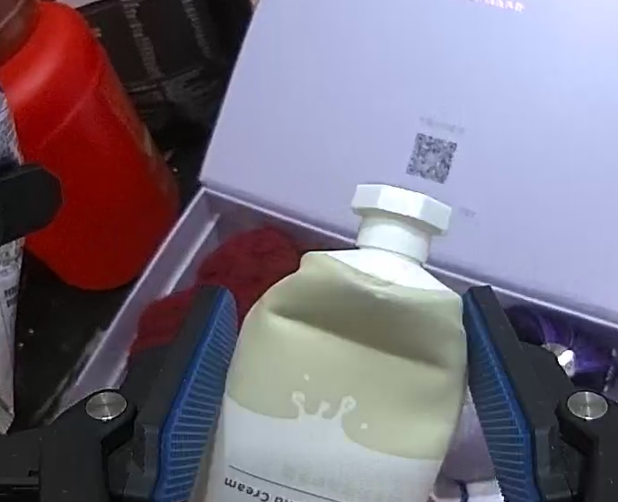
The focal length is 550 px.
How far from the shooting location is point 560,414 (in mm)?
77

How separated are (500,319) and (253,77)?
201 millimetres

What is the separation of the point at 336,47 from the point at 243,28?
73 mm

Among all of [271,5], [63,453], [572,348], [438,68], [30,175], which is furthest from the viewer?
[271,5]

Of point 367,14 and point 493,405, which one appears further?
point 367,14

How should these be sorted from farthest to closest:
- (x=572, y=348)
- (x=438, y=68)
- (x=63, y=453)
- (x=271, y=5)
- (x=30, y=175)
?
(x=271, y=5)
(x=438, y=68)
(x=572, y=348)
(x=30, y=175)
(x=63, y=453)

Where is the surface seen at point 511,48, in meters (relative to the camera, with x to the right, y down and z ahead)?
(0.088, -0.085, 0.216)

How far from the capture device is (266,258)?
10.20 inches

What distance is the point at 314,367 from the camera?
10.7 centimetres

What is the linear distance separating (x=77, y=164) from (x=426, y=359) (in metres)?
0.199

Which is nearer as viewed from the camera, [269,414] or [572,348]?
[269,414]

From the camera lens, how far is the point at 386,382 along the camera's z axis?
0.348 feet

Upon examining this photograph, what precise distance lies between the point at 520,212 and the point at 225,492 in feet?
0.543

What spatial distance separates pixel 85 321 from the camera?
31.9cm

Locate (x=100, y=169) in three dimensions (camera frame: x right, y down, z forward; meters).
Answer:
(-0.103, -0.037, 0.256)

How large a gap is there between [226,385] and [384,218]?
47mm

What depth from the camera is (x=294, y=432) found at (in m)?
0.107

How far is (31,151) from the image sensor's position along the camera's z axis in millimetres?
219

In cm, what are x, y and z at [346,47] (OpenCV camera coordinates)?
(1.7, -9.5, 24.5)

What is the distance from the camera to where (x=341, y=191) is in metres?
0.248

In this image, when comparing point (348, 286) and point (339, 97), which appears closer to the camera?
point (348, 286)

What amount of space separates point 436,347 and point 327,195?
0.506 ft

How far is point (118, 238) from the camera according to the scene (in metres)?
0.292
